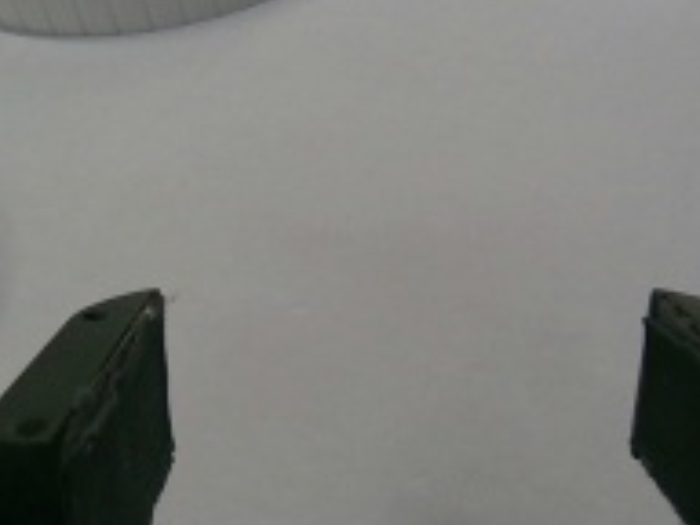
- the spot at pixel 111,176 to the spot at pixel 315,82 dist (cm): 6
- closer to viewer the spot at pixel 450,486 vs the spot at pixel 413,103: spot at pixel 450,486
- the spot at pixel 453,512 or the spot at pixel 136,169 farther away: spot at pixel 136,169
